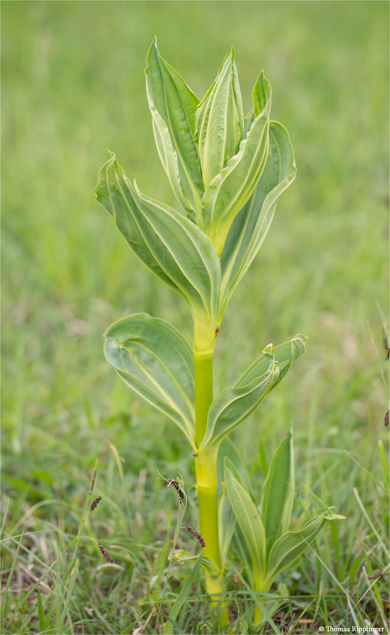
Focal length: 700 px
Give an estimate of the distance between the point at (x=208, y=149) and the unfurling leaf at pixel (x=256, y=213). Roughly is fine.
0.07m
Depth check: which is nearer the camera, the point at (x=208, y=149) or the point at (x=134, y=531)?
the point at (x=208, y=149)
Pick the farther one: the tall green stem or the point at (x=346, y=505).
the point at (x=346, y=505)
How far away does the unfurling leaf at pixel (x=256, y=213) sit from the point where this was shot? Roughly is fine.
0.55m
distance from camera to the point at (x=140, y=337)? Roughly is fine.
0.58m
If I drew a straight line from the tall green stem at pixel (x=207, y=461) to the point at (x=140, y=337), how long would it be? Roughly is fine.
0.11m
